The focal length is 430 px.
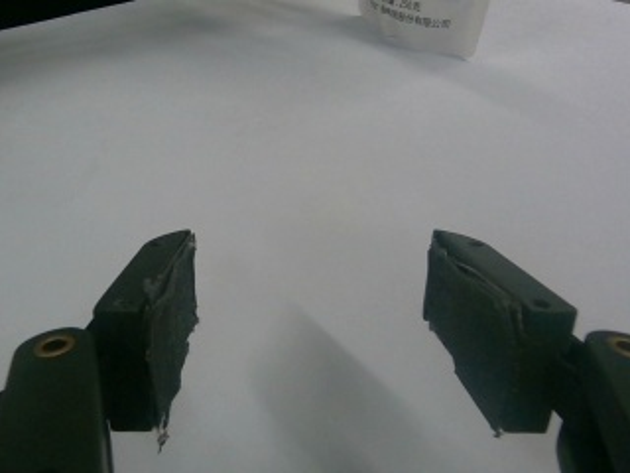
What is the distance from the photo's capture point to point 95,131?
0.214 m

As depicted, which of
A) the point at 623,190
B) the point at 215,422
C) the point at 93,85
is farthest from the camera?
the point at 93,85

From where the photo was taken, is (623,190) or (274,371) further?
(623,190)

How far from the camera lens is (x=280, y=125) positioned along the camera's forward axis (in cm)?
22.5

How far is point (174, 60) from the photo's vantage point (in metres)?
0.275

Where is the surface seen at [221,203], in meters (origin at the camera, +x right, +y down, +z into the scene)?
(-0.040, -0.014, 0.180)

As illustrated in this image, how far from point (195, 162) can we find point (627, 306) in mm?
178

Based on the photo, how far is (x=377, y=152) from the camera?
21.2 centimetres

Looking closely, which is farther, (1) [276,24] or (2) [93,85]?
(1) [276,24]

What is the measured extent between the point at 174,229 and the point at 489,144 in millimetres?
158

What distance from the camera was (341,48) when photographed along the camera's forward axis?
0.971 ft

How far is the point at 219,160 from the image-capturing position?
0.661ft

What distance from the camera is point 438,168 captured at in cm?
20.6

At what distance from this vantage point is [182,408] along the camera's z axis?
119mm

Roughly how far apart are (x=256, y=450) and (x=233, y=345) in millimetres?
32

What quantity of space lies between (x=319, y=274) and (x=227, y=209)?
0.166 ft

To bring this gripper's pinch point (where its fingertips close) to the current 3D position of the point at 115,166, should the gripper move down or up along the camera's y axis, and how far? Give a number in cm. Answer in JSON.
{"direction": "up", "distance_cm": 4.0}

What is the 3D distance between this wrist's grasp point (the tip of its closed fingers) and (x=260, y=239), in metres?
0.058

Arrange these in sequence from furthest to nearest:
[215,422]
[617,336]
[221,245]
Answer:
[221,245], [215,422], [617,336]

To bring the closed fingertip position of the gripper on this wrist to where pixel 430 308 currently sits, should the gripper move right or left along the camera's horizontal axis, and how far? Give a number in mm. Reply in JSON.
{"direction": "right", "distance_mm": 28}

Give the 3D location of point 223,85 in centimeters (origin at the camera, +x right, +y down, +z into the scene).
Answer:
(-5.5, -9.1, 25.3)

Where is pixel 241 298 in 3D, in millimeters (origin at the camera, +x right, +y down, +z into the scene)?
(-26, 22, 147)

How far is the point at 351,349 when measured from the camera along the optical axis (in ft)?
0.448

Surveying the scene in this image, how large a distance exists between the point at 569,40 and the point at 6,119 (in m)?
0.369

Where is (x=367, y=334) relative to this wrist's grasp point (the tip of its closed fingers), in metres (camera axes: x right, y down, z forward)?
(0.018, 0.025, 0.028)

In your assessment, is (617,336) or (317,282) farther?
(317,282)

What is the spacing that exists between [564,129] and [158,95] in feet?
0.727
